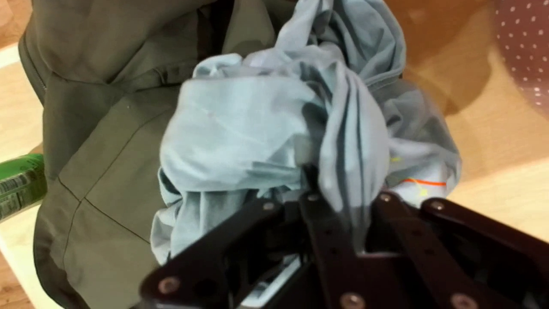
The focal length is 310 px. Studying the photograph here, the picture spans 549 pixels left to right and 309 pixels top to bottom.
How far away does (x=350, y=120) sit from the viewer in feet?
0.419

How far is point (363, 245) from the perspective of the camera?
0.126m

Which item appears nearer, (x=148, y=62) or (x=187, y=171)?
(x=187, y=171)

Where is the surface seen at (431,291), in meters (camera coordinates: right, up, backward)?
(0.037, -0.032, -0.074)

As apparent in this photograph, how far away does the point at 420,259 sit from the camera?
0.284 ft

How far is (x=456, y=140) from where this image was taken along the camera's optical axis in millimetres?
399

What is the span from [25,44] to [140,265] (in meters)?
0.312

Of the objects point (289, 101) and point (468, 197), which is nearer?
point (289, 101)

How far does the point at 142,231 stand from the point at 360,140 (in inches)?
8.81

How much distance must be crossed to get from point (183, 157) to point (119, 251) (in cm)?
22.4

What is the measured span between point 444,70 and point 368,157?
31.8 cm

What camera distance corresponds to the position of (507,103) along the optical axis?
0.384 m

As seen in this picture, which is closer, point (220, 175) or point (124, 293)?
point (220, 175)

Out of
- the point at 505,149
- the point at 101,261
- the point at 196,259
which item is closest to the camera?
the point at 196,259

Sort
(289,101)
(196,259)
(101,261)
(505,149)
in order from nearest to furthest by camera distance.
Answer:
(196,259)
(289,101)
(101,261)
(505,149)

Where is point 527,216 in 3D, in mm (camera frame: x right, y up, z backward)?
(338, -82, -424)

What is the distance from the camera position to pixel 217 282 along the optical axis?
0.280ft

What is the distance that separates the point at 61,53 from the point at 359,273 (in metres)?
0.282

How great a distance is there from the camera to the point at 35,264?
34.4cm

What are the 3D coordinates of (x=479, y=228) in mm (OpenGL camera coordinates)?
(69, -25, -107)

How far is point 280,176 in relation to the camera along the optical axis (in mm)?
140

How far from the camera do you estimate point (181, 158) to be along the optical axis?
0.145 metres

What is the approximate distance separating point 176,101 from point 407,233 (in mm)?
210
